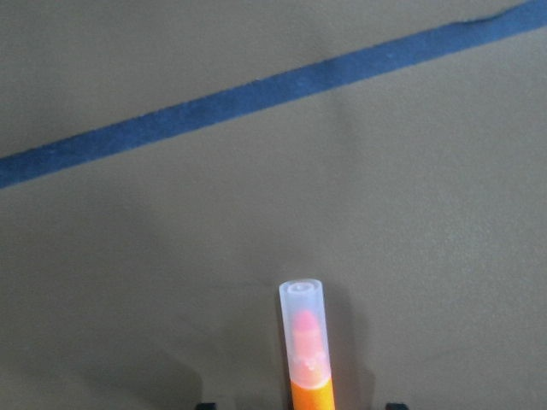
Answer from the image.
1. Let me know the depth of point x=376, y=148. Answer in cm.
I'd say 14.3 cm.
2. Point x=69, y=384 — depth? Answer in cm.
Estimated at 15.5 cm.
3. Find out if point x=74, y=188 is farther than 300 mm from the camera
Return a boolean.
False
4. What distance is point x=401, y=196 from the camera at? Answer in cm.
14.6 cm.
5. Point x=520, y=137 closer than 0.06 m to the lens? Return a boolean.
False
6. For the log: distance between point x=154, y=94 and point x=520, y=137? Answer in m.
Looks like 0.132 m.
